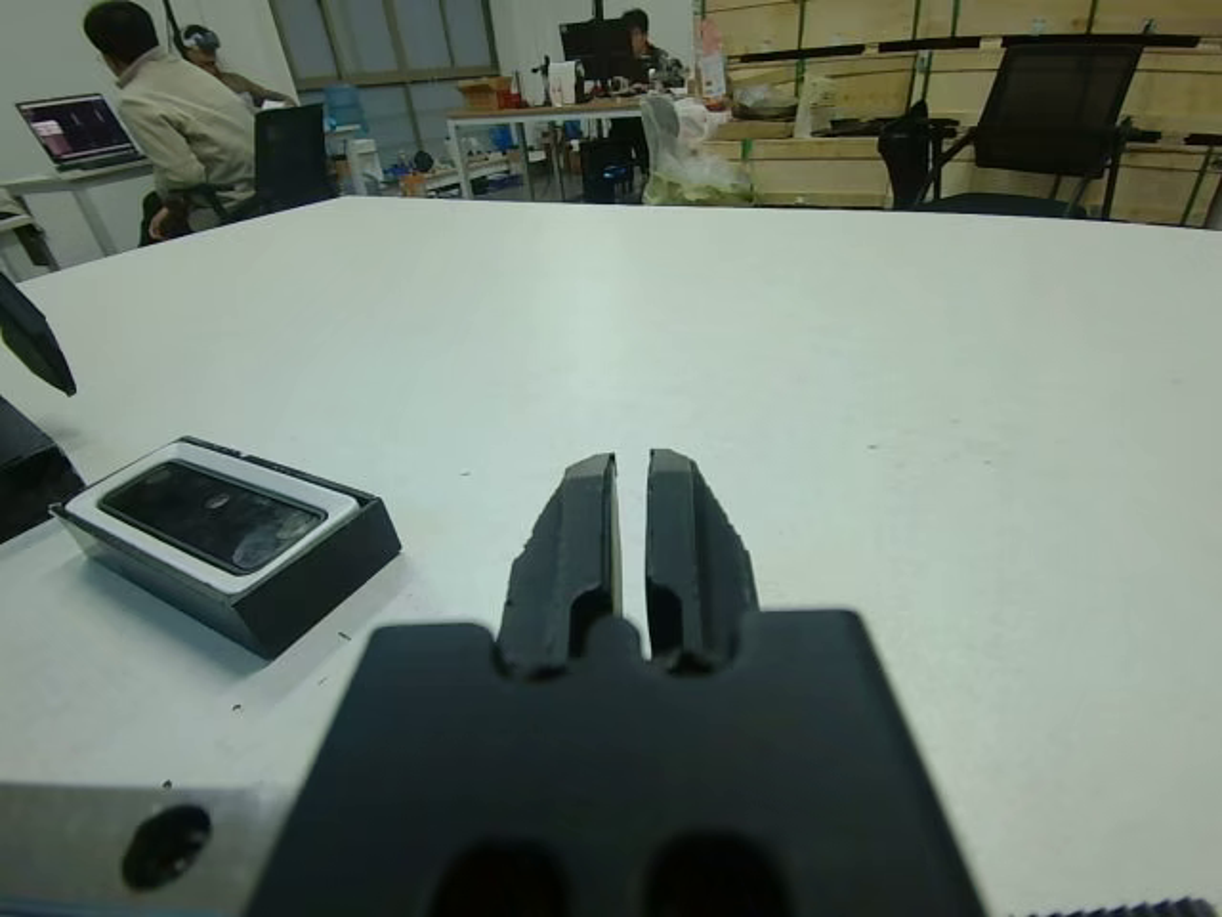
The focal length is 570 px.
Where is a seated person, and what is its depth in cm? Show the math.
Position in the image: (172, 115)
Endpoints: (125, 123), (234, 93)
Span in pixels = √((234 − 125)² + (123 − 93)²) = 113 px
Real span ≈ 35.8 cm
Distance = focal length × real span ÷ span in pixels = 570 × 35.8 ÷ 113 = 180.6 cm
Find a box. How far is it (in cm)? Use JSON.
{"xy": [228, 535], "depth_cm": 16.6}
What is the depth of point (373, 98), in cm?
405.2
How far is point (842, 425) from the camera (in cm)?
23.1
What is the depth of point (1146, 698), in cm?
12.7
